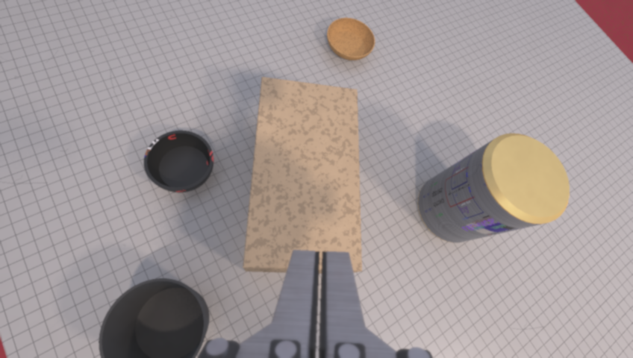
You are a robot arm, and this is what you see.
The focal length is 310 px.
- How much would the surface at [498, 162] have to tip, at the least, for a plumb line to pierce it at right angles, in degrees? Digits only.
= 0
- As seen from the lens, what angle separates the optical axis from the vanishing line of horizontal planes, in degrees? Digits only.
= 68
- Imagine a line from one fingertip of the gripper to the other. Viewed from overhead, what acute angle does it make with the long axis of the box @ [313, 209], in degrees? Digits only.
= 89
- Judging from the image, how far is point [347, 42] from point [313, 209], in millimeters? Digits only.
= 244
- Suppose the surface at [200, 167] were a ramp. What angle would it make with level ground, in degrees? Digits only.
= 0
